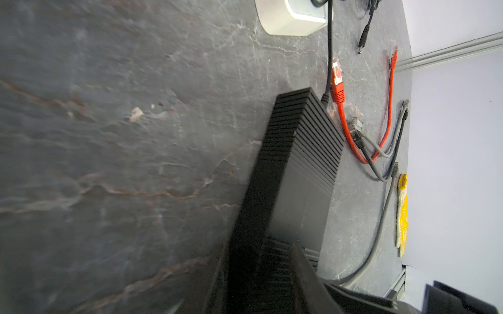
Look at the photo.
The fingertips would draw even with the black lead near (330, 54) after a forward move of 14.4 centimeters.
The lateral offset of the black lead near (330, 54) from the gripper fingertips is 8.0 centimeters to the right.
